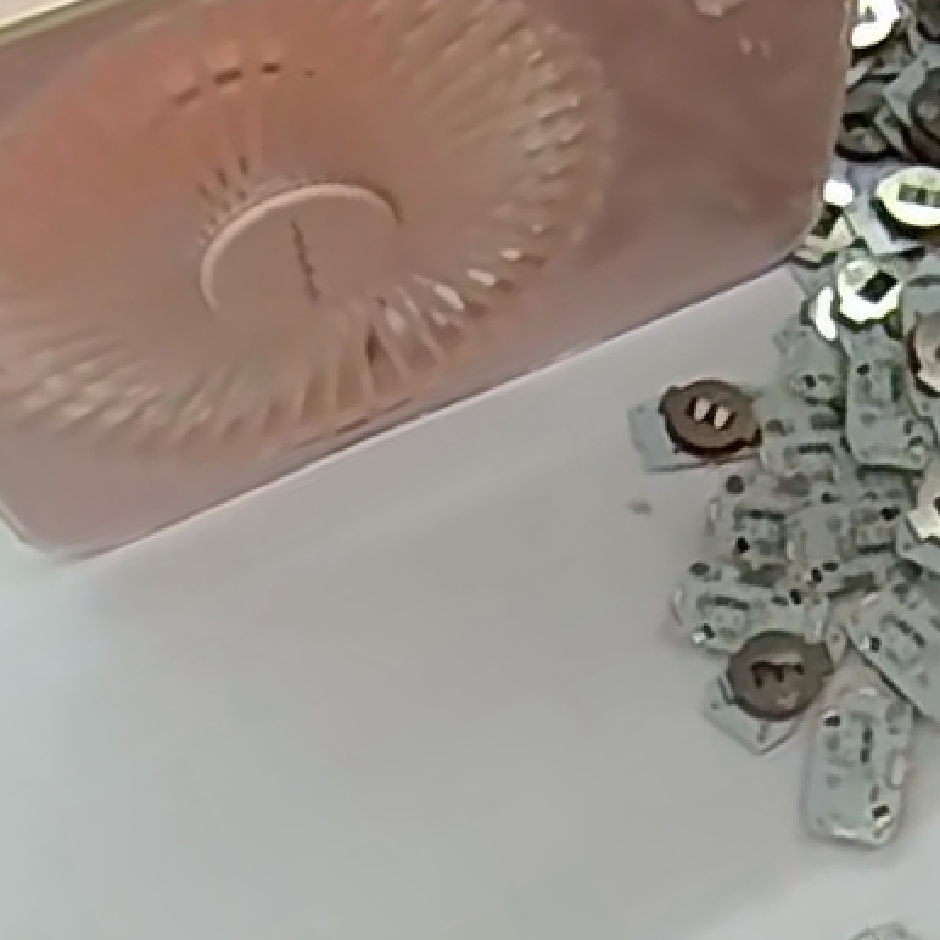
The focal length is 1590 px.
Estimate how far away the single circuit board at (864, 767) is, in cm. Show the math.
Endpoints: (864, 666), (840, 843)
Real size ≈ 3.4 cm
Apparent size = sqrt((864 - 840)^2 + (843 - 666)^2) = 179 px
Depth = focal length * real size / apparent size = 1590 * 3.4 / 179 = 30.2 cm
